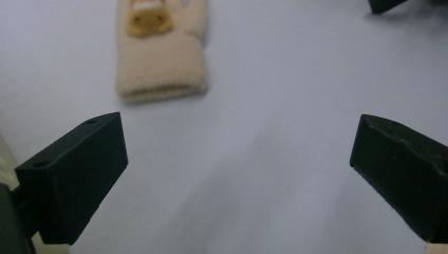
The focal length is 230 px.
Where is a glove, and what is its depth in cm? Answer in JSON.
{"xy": [161, 70], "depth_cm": 17.7}
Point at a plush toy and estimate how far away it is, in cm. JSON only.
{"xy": [150, 21], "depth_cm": 20.3}
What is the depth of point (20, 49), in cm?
22.4
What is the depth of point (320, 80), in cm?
19.9
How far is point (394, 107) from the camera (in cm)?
18.5
